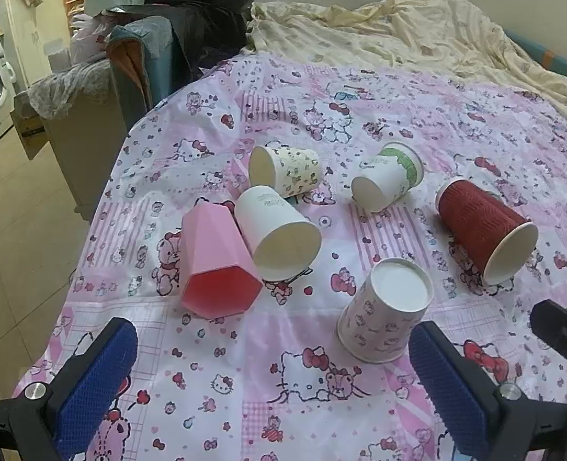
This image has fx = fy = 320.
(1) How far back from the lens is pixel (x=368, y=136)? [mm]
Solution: Approx. 545 mm.
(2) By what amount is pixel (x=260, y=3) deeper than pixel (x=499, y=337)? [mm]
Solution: Approx. 1042 mm.
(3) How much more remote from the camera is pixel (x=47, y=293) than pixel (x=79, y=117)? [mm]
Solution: Approx. 196 mm.
